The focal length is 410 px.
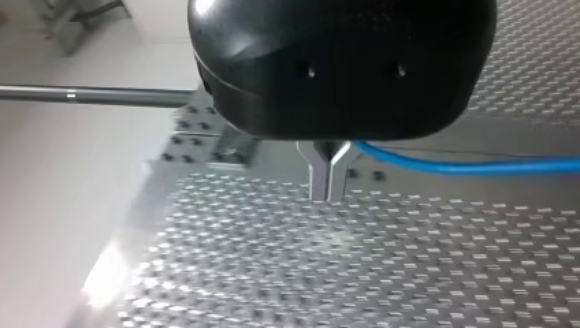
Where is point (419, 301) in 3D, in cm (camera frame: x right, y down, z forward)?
(11.0, 11.0, 36.7)

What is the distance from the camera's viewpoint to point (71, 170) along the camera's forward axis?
1609 mm

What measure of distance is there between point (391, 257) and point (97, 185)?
140.4 centimetres

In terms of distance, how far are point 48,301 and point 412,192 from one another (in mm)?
1235

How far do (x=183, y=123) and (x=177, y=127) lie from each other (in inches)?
0.43

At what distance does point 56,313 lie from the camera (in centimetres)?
121.7

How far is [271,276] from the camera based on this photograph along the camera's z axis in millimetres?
408

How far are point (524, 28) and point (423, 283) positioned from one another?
1.374 ft

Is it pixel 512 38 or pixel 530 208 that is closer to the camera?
pixel 530 208

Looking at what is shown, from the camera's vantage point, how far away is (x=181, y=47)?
197.1 centimetres

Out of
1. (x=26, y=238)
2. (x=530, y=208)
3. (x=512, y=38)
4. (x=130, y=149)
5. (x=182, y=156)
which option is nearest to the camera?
(x=530, y=208)

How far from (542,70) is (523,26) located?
9.9 centimetres

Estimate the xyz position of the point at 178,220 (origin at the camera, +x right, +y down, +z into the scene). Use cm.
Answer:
(-13.2, 5.0, 47.2)

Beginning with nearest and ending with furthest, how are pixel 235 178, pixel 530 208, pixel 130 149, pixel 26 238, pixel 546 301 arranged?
pixel 546 301 → pixel 530 208 → pixel 235 178 → pixel 26 238 → pixel 130 149

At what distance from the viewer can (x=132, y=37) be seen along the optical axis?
2108 mm

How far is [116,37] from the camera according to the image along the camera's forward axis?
213.5cm

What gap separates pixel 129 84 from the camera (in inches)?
73.40

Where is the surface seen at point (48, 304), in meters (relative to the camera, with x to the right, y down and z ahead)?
(-0.734, 0.380, 1.242)

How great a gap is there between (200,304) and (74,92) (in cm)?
50.7

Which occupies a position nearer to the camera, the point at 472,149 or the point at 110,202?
the point at 472,149

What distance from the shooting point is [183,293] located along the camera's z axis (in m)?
0.414

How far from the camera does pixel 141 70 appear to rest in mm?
1913

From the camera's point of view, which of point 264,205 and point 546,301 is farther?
point 264,205
